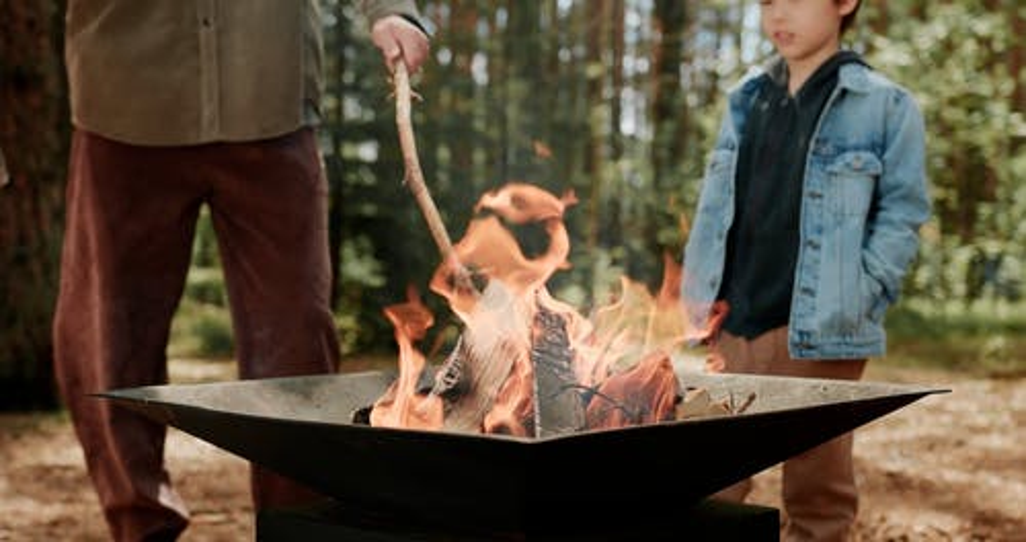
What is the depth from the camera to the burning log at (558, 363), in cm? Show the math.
Opposite edges: (543, 305), (547, 437)
Physical size across the view ≈ 20.4 cm
Size in pixels = √((547 − 543)² + (437 − 305)²) = 132 px
Focal length ≈ 1380 px
Distance = focal length × physical size ÷ size in pixels = 1380 × 20.4 ÷ 132 = 213.3 cm
